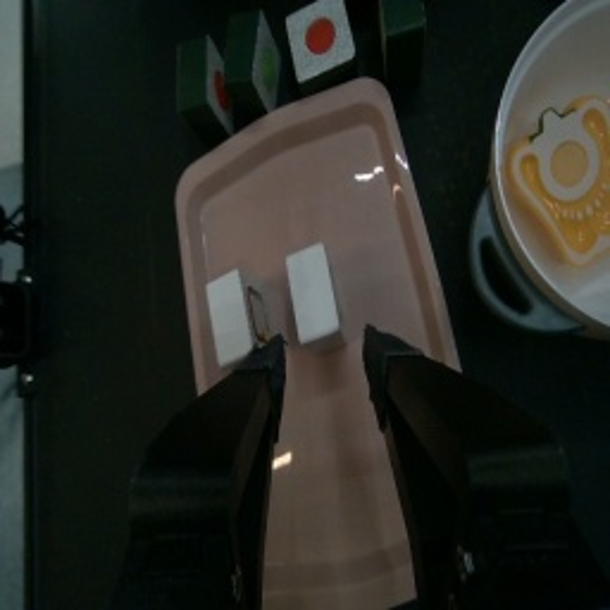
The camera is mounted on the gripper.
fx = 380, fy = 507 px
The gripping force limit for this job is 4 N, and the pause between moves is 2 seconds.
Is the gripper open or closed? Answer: It is open.
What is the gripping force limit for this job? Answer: 4 N
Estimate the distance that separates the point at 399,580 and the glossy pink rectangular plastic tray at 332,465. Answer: 2.1 inches
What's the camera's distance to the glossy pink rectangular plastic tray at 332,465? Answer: 8.3 inches
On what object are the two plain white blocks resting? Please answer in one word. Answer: Tray
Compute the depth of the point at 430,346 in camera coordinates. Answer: 8.0 inches
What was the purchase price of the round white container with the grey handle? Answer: The photo cannot show what the container cost.
